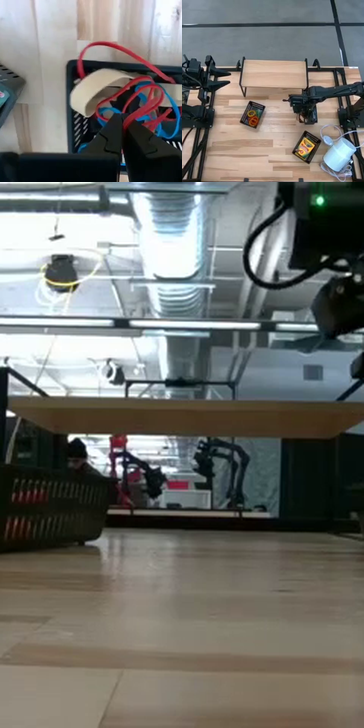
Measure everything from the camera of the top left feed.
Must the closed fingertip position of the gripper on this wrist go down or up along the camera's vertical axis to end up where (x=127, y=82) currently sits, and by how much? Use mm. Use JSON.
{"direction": "up", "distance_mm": 27}

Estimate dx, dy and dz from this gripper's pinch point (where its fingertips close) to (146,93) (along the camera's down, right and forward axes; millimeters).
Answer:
(-16, 34, 48)

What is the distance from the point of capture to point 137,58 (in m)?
0.126

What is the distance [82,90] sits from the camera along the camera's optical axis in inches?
4.92

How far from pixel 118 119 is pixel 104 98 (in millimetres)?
69

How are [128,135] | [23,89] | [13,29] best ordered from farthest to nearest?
1. [23,89]
2. [13,29]
3. [128,135]

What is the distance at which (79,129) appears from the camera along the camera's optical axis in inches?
6.83

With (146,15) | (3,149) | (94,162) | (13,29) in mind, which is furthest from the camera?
(3,149)

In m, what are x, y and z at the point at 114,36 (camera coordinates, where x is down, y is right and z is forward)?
(-0.058, 0.025, 0.173)

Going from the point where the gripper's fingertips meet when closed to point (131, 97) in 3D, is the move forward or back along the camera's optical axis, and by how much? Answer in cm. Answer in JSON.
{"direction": "forward", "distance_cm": 3.8}

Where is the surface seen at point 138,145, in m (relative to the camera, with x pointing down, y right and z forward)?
(0.022, 0.019, 0.063)

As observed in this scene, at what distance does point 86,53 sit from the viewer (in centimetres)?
18.3

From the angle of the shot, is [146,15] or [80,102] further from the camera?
[146,15]

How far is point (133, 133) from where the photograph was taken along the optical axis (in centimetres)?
7.4

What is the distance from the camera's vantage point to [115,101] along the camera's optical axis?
0.594 feet

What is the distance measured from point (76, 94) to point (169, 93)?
0.093m

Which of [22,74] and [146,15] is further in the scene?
[22,74]

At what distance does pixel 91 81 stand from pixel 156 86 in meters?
0.062

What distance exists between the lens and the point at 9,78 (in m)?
0.175

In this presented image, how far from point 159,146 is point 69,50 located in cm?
14.9

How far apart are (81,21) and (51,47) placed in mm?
44

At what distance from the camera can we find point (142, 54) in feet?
0.572

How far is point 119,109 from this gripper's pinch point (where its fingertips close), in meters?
0.075

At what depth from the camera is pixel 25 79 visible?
204 mm

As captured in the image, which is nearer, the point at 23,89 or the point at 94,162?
the point at 94,162

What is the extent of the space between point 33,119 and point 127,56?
14.4 centimetres

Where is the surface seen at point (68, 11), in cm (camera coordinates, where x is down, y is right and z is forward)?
(-8.2, -2.3, 17.2)
